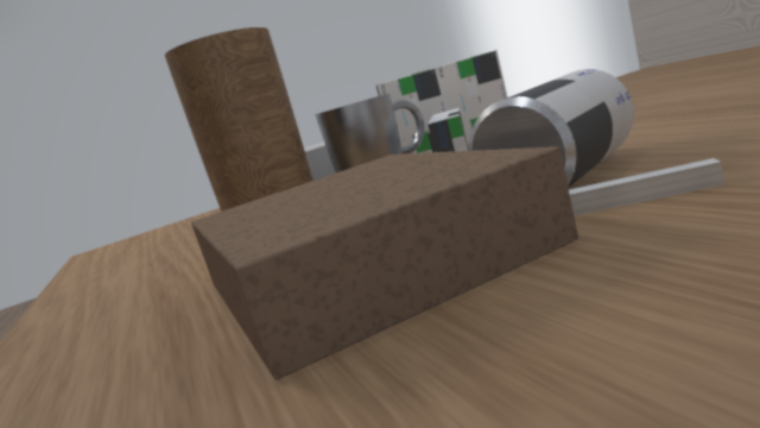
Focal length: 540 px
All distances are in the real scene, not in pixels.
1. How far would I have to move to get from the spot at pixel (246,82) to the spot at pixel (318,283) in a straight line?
340 mm.
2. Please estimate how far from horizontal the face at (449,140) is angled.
90°.
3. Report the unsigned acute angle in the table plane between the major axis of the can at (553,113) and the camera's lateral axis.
50°.
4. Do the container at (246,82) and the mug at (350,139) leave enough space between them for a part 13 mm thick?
Yes.
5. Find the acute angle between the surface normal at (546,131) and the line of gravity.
90°.
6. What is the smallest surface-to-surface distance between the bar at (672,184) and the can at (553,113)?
11 mm.
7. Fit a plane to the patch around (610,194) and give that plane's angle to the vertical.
0°.
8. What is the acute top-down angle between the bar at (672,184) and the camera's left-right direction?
12°.
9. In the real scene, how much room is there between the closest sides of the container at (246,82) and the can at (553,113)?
226 mm.
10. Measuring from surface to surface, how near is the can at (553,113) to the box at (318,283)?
15 mm.
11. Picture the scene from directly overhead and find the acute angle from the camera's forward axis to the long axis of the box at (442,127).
12°.
